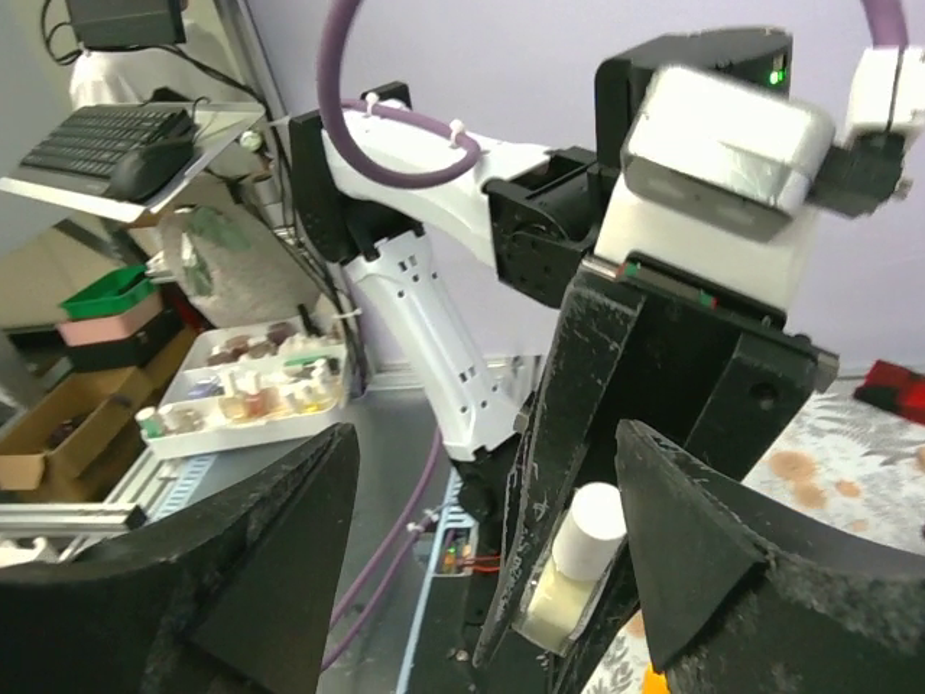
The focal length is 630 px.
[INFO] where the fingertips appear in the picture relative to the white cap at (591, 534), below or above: Above
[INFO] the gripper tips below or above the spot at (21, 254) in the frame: Below
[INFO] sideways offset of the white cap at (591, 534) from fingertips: Right 2.7 cm
